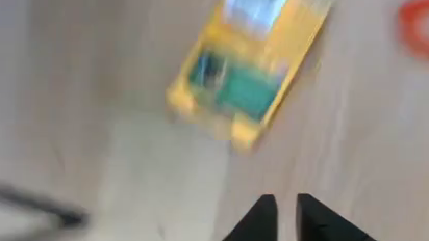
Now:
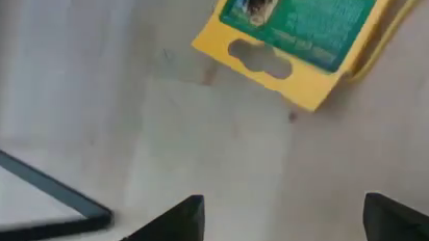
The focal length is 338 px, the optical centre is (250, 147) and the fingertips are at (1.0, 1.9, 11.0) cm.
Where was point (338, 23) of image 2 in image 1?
[259, 99]
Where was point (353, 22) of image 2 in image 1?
[267, 98]
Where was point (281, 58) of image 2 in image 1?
[226, 117]
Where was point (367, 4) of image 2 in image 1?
[275, 91]
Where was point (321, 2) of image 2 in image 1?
[249, 87]
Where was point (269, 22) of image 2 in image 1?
[217, 96]
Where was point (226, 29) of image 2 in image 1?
[191, 96]
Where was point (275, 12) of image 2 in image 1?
[221, 91]
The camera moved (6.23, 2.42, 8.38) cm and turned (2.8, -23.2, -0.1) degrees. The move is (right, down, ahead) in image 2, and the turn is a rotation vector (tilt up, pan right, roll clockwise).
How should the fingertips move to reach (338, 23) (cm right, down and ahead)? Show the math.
Match in image 1: (259, 99)
Lens distortion: small
With the camera's turn undone = (259, 99) rotated by (-2.8, 23.2, 0.1) degrees = (405, 112)
Shift in y = 112 - 23 = 89 px
Pixels from centre = 112 - 147 = -35 px
Depth = (focal length * move down - pixels from centre * move ahead) / shift = (338 * 2.42 - (-35) * 8.38) / 89 = (817.96 - (-293.3)) / 89 = 1111.26 / 89 = 12.5 cm
Right of the camera = (x - centre x) * depth / focal length = (338 - 250) * 12.5 / 338 = 3.3 cm
Down from the camera = (y - centre y) * depth / focal length = (23 - 147) * 12.5 / 338 = -4.6 cm
From the fingertips = (right, down, depth) - fingertips = (3.3, -4.6, 12.5) - (1.0, 1.9, 11.0) = (2.3, -6.5, 1.5) cm
Would the fingertips close on that exact spot? no
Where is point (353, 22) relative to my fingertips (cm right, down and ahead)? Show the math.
Match in image 1: (267, 98)
Lens distortion: small
With the camera's turn undone = (267, 98) rotated by (-2.8, 23.2, 0.1) degrees = (415, 111)
Shift in y = 111 - 22 = 89 px
Pixels from centre = 111 - 147 = -36 px
Depth = (focal length * move down - pixels from centre * move ahead) / shift = (338 * 2.42 - (-36) * 8.38) / 89 = (817.96 - (-301.68)) / 89 = 1119.64 / 89 = 12.6 cm
Right of the camera = (x - centre x) * depth / focal length = (353 - 250) * 12.6 / 338 = 3.8 cm
Down from the camera = (y - centre y) * depth / focal length = (22 - 147) * 12.6 / 338 = -4.7 cm
From the fingertips = (right, down, depth) - fingertips = (3.8, -4.7, 12.6) - (1.0, 1.9, 11.0) = (2.8, -6.6, 1.6) cm
Would the fingertips close on that exact spot? no
